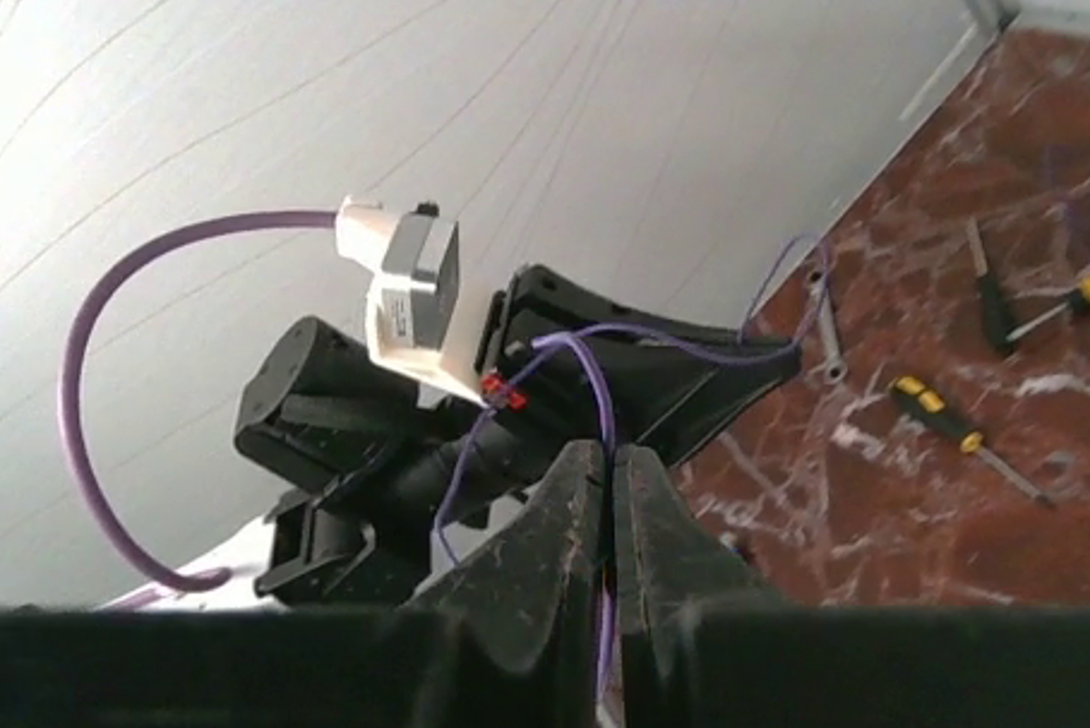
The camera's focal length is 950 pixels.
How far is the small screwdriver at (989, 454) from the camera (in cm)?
69.3
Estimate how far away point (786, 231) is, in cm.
95.5
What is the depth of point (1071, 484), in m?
0.605
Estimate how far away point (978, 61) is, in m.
0.904
